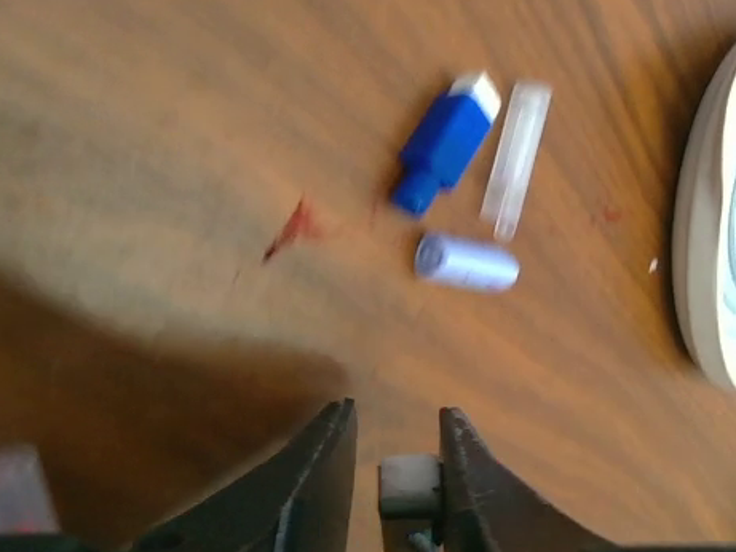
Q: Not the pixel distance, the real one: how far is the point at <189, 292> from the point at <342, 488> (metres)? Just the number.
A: 0.051
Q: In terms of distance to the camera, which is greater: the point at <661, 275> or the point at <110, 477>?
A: point at <661, 275>
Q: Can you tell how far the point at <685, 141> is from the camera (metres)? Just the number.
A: 0.257
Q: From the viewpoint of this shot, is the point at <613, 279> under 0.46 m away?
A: Yes
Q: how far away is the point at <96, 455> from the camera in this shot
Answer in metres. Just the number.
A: 0.123
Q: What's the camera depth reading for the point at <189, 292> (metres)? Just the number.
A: 0.131
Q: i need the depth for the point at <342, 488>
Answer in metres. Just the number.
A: 0.124
